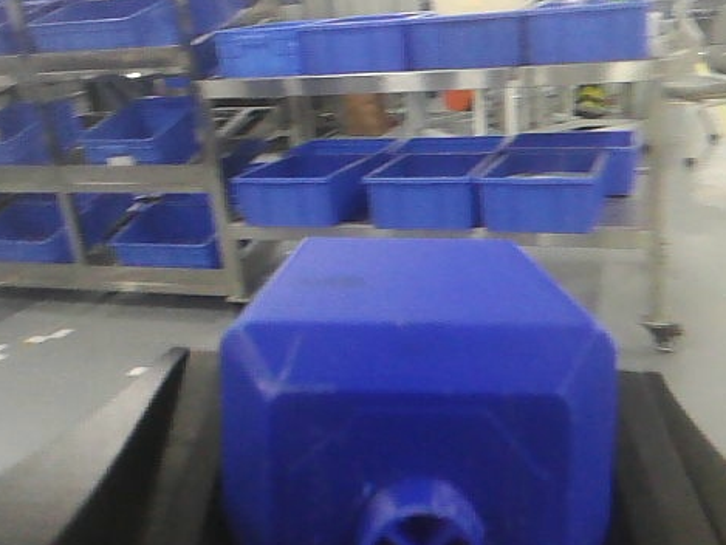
Which of these is closer to the viewer: point <87, 358> or point <488, 321>?
=> Point <488, 321>.
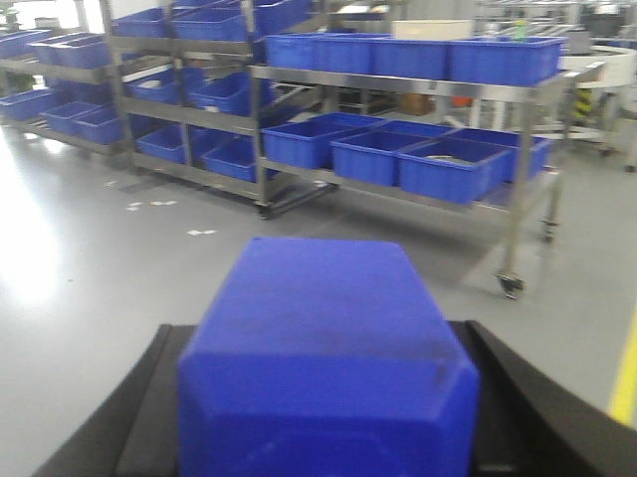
Which of these is closer to the viewer: point <75, 240> or point <226, 330>?
=> Point <226, 330>.
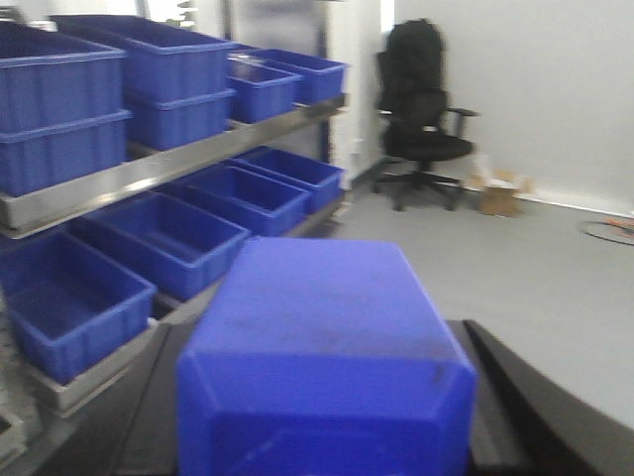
Which of these is closer to the viewer: point <137, 370> or point <534, 20>?
=> Point <137, 370>.
